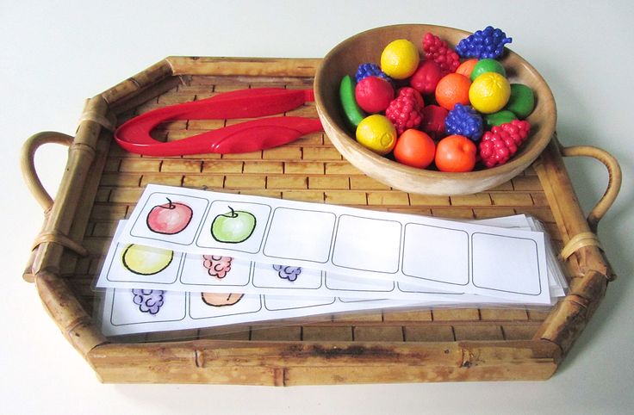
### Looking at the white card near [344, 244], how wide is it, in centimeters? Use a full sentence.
To fit around the white card near [344, 244], the fingers should spread 4.1 centimeters.

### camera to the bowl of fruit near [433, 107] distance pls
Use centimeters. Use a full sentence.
The z-distance from the camera to the bowl of fruit near [433, 107] is 55.3 centimeters.

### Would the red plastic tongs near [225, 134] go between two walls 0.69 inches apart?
no

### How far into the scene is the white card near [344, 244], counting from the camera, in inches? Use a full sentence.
The estimated depth of the white card near [344, 244] from the camera is 20.3 inches.

